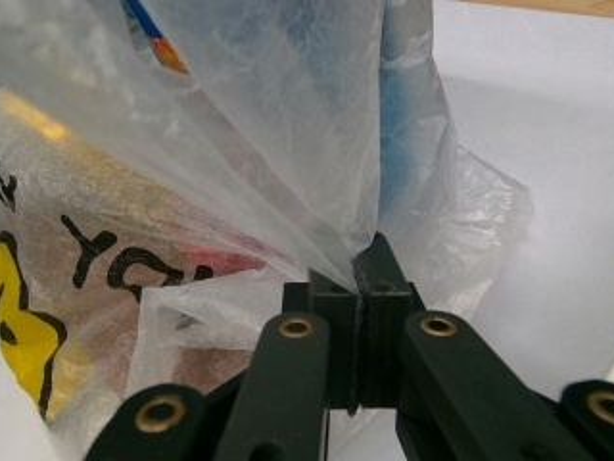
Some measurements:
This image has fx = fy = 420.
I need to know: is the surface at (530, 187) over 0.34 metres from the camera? no
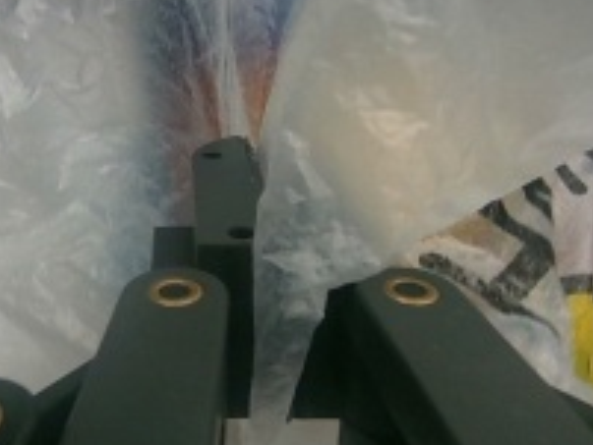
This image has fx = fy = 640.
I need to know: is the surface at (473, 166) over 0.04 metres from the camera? yes
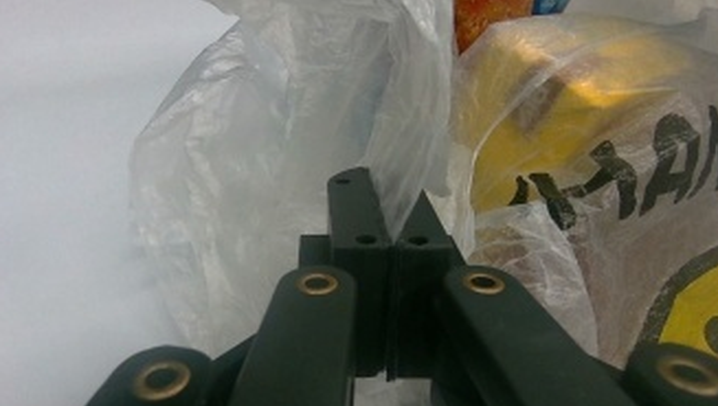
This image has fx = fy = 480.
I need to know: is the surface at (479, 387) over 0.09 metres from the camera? no
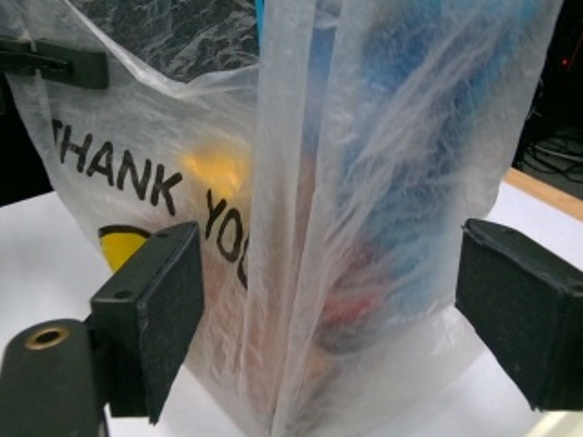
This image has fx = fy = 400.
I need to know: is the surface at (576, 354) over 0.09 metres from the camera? no
